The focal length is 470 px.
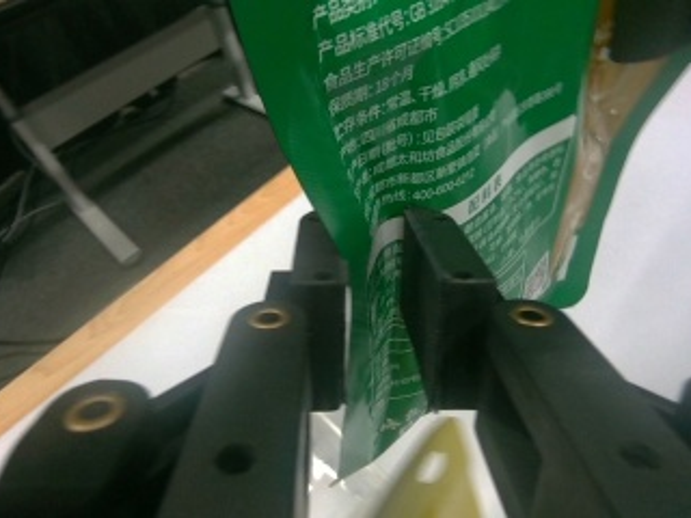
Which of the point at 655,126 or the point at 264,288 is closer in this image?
the point at 264,288

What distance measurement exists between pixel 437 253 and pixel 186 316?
1.097ft

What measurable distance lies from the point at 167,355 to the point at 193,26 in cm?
166.5

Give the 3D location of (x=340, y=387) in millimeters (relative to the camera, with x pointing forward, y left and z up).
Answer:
(91, 1, -25)

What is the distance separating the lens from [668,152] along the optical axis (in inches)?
16.54

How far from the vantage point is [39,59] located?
1.601 meters

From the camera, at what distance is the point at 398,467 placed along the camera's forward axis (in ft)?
0.923

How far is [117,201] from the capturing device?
1658 millimetres

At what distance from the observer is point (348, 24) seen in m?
0.083

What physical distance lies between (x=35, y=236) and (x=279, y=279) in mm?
1849

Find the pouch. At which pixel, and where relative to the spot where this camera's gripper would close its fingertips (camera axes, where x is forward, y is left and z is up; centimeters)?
(426, 111), offset (0.6, -1.5, 3.1)

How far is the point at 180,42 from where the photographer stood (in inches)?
66.37

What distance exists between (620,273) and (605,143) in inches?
8.66

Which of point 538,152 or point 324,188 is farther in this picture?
point 538,152

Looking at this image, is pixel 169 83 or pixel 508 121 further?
pixel 169 83

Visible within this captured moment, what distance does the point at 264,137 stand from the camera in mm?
1790

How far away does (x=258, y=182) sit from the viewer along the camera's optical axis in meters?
1.613

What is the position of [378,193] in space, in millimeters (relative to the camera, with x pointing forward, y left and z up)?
(102, -7, 14)
